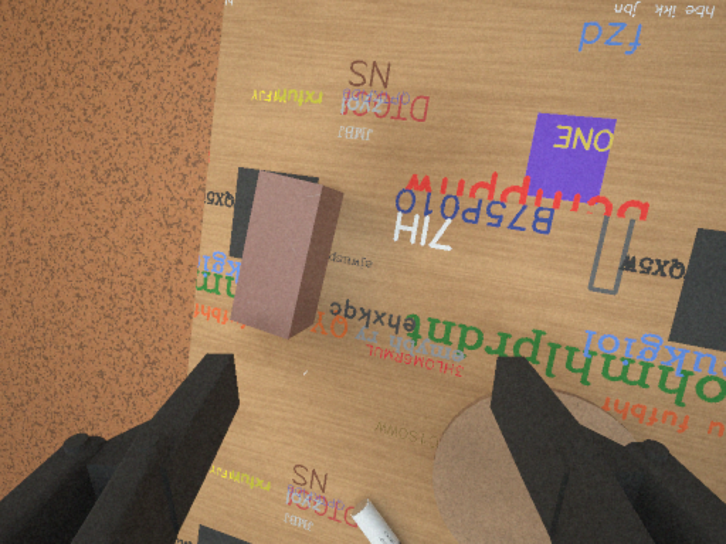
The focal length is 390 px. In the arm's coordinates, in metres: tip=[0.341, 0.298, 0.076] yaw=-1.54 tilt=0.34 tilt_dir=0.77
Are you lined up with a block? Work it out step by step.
Block: pixel (285, 254)
Where the gripper would land: (392, 339)
Gap right in the picture ≈ -0.039 m
Gap up in the picture ≈ 0.039 m
Picture right, in the arm's axes = (cos(yaw), sin(yaw)) = (cos(-1.54), sin(-1.54)) = (0.031, -1.000)
Picture up, in the arm's axes = (-sin(yaw), cos(yaw)) = (1.000, 0.031)
Move = gap right · picture right + gap up · picture up = -0.039 · (0.031, -1.000) + 0.039 · (1.000, 0.031) = (0.038, 0.040) m
Goal = tip + move = (0.341, 0.298) + (0.038, 0.040) = (0.379, 0.338) m
Distance to move = √(0.038² + 0.040²) = 0.055 m
Lined up (within 0.02 m)? 0.055 ≥ 0.02, so no
